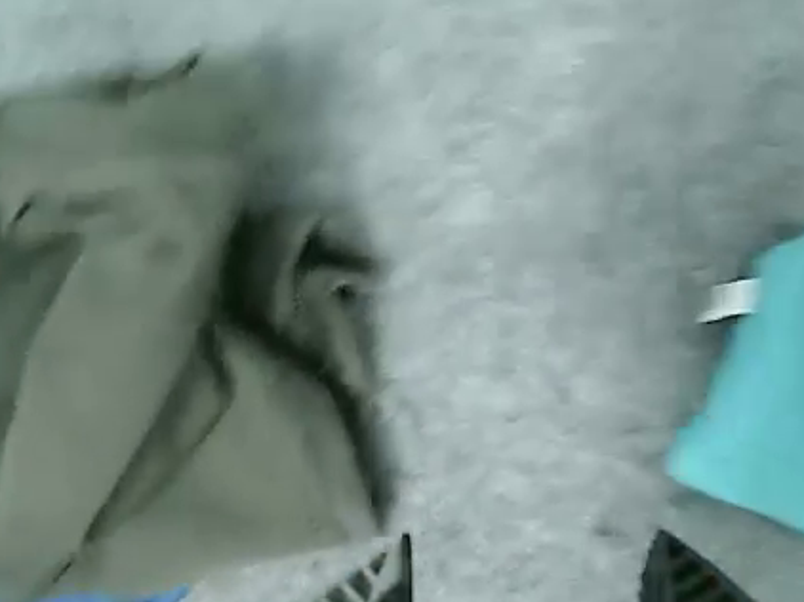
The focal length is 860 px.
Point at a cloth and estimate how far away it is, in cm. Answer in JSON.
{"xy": [126, 366], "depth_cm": 20.7}
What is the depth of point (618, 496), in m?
0.248
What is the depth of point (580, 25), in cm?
22.0
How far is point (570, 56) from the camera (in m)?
0.223
